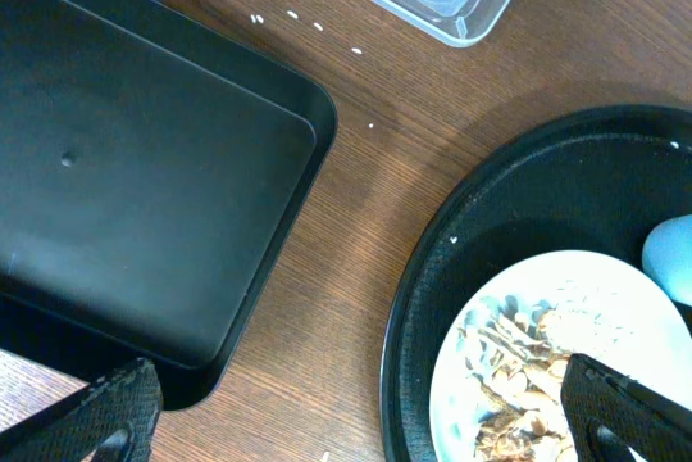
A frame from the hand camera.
In camera-relative terms, what left/right, up/down and forward/back movement carries the plate at <596, 308> to the position of the black bin at <82, 193>?
Answer:
320 millimetres to the left, 74 millimetres up and 39 millimetres back
What direction should the gripper shift laterally to get closer to the round tray at <532, 167>?
Answer:
right
Compared to the round tray at <532, 167>, which way vertically is the plate at <596, 308> in the image, down or up?
Answer:
down
